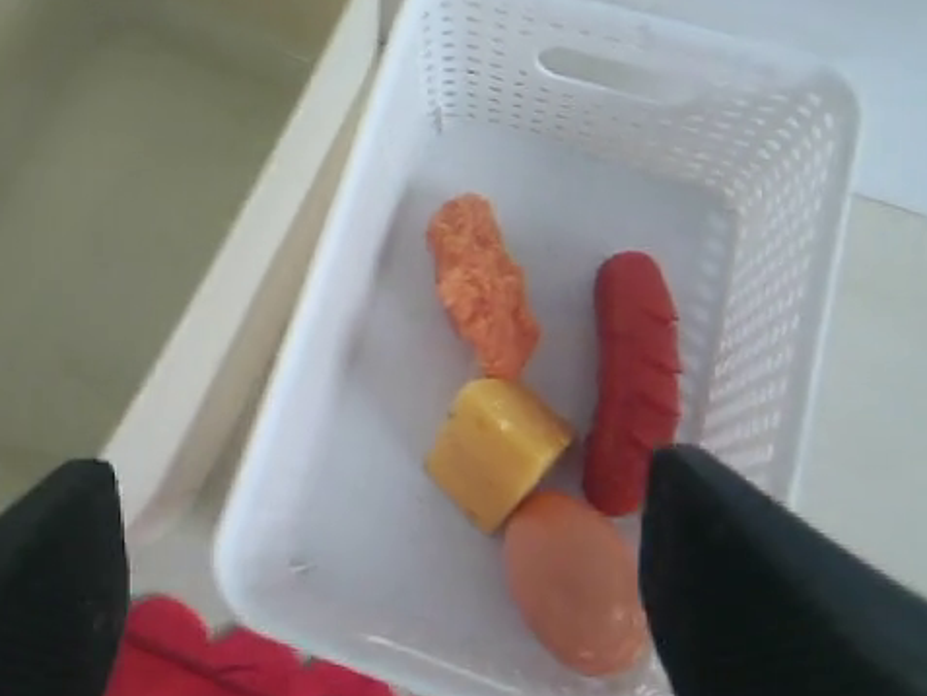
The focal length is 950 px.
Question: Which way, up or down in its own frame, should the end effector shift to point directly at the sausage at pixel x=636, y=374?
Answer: Down

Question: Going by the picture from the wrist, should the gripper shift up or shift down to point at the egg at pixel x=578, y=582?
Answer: Down

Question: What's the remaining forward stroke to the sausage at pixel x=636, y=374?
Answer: Approximately 7.9 in

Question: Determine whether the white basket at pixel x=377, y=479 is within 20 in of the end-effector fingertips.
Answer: Yes

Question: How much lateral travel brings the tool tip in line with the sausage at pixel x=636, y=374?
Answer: Right 3.7 in

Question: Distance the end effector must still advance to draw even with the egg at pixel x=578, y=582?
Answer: Approximately 5.9 in

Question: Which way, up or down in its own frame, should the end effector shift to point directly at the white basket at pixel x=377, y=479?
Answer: Down

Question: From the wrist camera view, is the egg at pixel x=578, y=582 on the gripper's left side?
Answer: No

